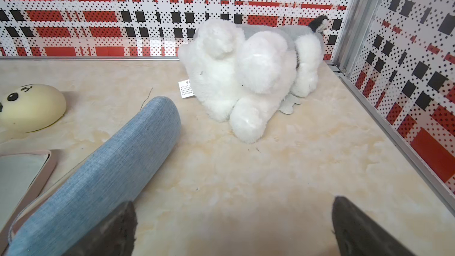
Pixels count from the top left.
(1) Right or left: which way to slide the gripper toward the cream round toy?
(A) right
(B) left
Solution: (B) left
(2) gripper pushed 9 inches where it points... still short of the cream round toy?
(A) Yes
(B) No
Solution: (B) No
